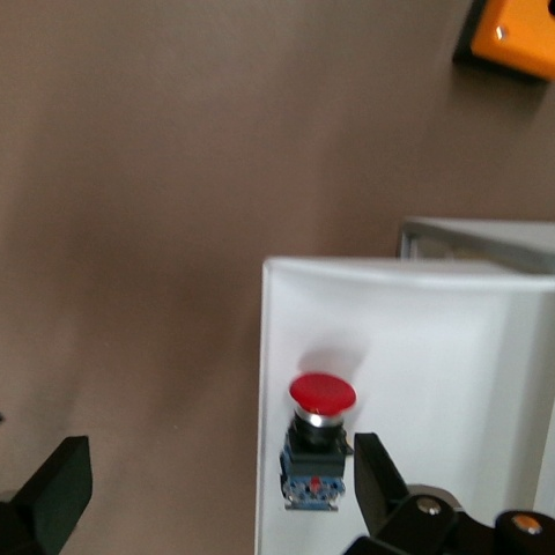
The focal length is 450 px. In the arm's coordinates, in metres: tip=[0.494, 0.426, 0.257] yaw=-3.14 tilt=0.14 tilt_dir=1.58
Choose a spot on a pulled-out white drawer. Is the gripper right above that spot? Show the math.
Pulled-out white drawer: at (436, 347)
Spot straight below the gripper: (237, 270)
Gap right in the picture ≈ 0.122 m
Gap up in the picture ≈ -0.009 m
Picture right, in the arm's axes = (cos(yaw), sin(yaw)) = (cos(-3.14), sin(-3.14)) = (-1.000, -0.002)
Picture up, in the arm's axes = (-sin(yaw), cos(yaw)) = (0.002, -1.000)
Move = gap right · picture right + gap up · picture up = 0.122 · (-1.000, -0.002) + (-0.009) · (0.002, -1.000) = (-0.122, 0.009) m
New position = tip + move = (0.494, 0.426) + (-0.122, 0.009) = (0.372, 0.435) m
Length of the move = √((-0.122)² + 0.009²) = 0.122 m
Lined up (within 0.02 m)? 0.122 ≥ 0.02, so no
